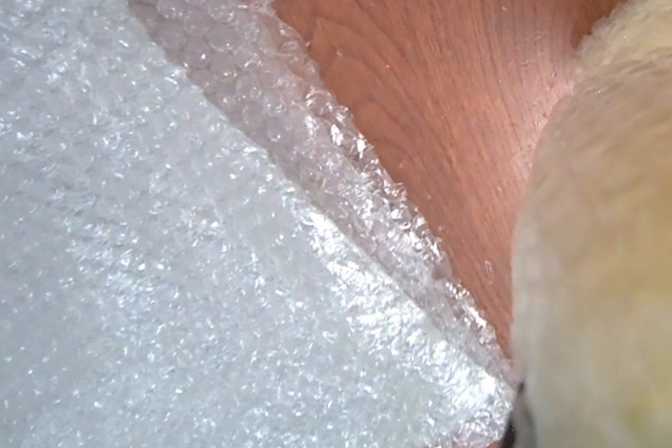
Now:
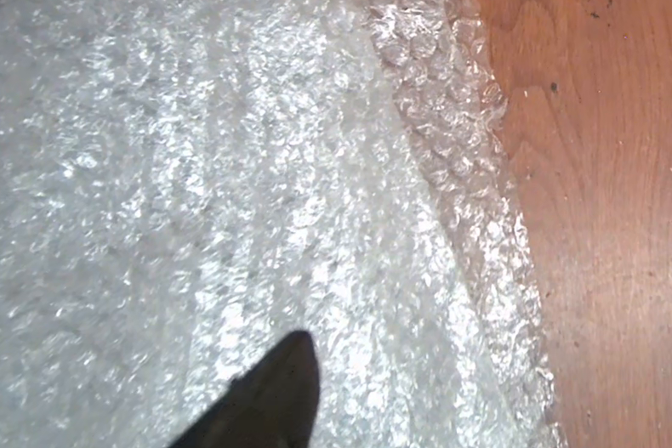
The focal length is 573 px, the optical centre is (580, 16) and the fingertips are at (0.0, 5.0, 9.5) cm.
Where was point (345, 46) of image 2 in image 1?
out of view
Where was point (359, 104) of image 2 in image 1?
[110, 23]
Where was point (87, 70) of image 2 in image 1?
out of view
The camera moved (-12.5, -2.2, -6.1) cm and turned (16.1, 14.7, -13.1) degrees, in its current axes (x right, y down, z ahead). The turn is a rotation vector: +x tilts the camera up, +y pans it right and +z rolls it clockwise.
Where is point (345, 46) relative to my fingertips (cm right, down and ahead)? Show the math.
Same point in image 1: out of view, so can't triangulate
Depth by eye ≈ 20.6 cm
Right of the camera = (x − centre x) × depth ÷ focal length = (345 − 580) × 20.6 ÷ 573 = -8.4 cm
Down from the camera = (y − centre y) × depth ÷ focal length = (46 − 16) × 20.6 ÷ 573 = 1.1 cm
From the fingertips = (right, down, depth) − fingertips = (-8.4, 1.1, 20.6) − (0.0, 5.0, 9.5) = (-8.4, -3.9, 11.1) cm
Between the fingers? no
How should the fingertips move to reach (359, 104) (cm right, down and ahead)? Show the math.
Same point in image 1: (110, 23)
Lens distortion: small
Without the rotation = (110, 23) rotated by (-16.1, -14.7, 13.1) degrees = (-229, 50)
Disparity in x = -229 − 359 = -588 px
Pixels from centre = -229 − 580 = -809 px
Depth = (focal length × move right − pixels from centre × move ahead) ÷ disparity = (573 × (-12.5) − (-809) × (-6.1)) ÷ (-588) = (-7162.5 − 4934.9) ÷ (-588) = -12097.4 ÷ (-588) = 20.6 cm
Right of the camera ≈ -7.9 cm
Down from the camera ≈ 3.0 cm
From the fingertips = (right, down, depth) − fingertips = (-7.9, 3.0, 20.6) − (0.0, 5.0, 9.5) = (-7.9, -2.0, 11.1) cm
Between the fingers? no
